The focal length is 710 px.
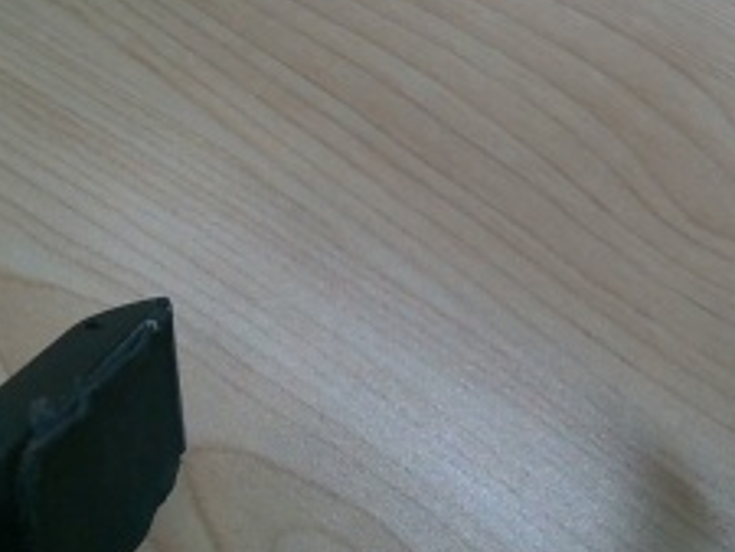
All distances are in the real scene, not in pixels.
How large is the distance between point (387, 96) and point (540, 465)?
8.4 centimetres

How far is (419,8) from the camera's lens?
16.8cm

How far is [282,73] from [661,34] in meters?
0.09

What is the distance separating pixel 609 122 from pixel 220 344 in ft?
0.31

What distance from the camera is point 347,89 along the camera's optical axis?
6.11 inches

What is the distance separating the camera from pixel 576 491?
11.1cm

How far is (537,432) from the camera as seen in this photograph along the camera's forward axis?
0.12m

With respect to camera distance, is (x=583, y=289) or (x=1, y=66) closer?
(x=583, y=289)

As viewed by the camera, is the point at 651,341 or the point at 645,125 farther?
the point at 645,125

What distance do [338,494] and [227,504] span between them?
0.057 ft

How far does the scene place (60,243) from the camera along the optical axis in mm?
136

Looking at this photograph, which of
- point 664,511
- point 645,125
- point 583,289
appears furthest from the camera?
point 645,125

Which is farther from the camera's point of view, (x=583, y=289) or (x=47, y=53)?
(x=47, y=53)

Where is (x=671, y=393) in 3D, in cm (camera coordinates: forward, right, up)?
(11.9, 5.3, -2.0)

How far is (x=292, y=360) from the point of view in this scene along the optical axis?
12.3 centimetres

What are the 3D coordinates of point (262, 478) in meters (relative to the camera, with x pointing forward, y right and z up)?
(0.113, -0.016, -0.032)

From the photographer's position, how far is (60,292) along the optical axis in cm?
13.1

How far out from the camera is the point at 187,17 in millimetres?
166

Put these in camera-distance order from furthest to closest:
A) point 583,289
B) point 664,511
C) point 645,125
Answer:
point 645,125 > point 583,289 > point 664,511

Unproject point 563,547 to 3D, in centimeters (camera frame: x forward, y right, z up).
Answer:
(10.7, 3.0, -4.2)

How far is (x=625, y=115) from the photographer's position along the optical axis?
0.496ft

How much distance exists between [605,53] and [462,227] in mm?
60

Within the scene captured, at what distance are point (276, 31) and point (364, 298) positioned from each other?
0.07 meters
